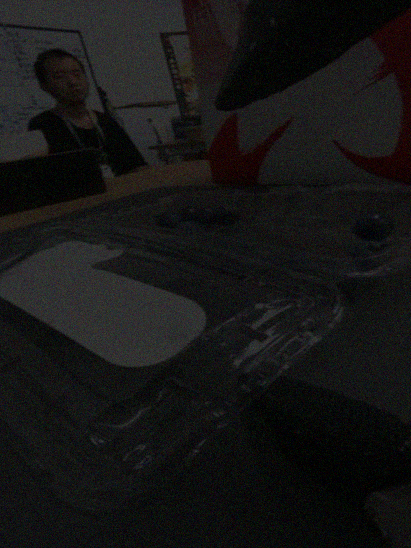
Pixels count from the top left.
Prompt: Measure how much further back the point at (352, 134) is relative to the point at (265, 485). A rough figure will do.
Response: 251 mm

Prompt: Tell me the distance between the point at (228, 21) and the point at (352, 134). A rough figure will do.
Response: 171 mm

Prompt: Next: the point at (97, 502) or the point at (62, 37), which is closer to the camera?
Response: The point at (97, 502)

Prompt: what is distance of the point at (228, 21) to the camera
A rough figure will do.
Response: 353 mm

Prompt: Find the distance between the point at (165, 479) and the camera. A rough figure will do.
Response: 89 mm

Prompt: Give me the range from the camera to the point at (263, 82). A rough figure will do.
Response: 102 mm

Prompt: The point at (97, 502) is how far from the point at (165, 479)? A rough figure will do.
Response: 15 mm

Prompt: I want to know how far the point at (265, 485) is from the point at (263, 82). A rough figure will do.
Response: 121 mm

